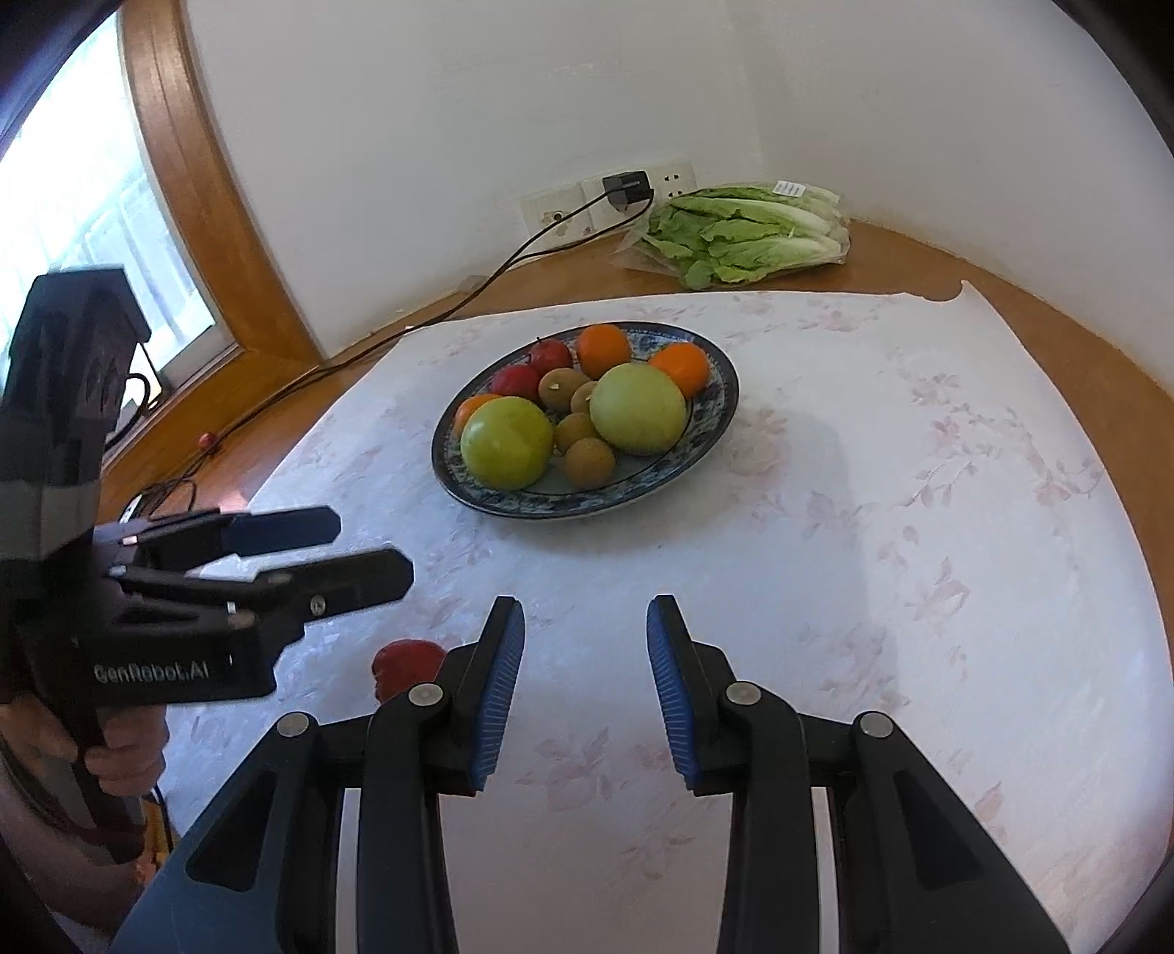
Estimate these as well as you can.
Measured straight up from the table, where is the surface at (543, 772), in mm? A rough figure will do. 0
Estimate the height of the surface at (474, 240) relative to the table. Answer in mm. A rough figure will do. 57
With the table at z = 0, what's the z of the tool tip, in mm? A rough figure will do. 40
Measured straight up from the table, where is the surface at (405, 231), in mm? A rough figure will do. 109
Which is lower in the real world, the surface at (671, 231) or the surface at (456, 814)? surface at (456, 814)
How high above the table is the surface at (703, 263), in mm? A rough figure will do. 18
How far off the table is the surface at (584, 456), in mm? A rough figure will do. 25
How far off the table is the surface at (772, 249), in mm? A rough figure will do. 29
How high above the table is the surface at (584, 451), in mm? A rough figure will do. 25
